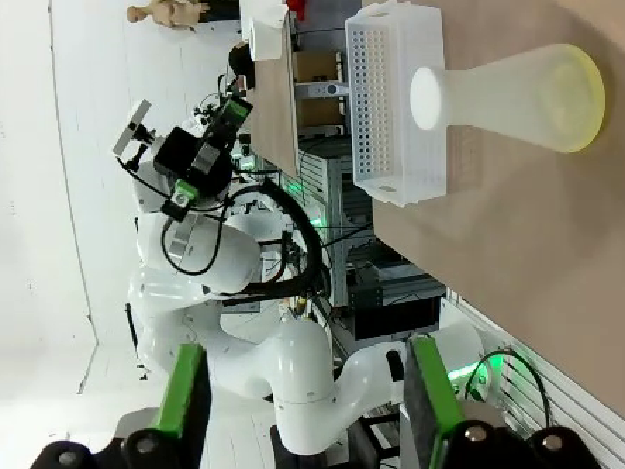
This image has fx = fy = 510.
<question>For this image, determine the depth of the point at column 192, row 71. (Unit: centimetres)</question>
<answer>440.1 centimetres</answer>
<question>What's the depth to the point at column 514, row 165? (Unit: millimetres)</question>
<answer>555 millimetres</answer>
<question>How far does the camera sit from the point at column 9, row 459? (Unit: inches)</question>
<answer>121.2 inches</answer>
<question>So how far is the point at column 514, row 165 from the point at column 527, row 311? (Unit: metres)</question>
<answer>0.171 metres</answer>
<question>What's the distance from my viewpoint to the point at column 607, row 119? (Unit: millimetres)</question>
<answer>400 millimetres</answer>
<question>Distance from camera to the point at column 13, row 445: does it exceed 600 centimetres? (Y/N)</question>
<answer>N</answer>
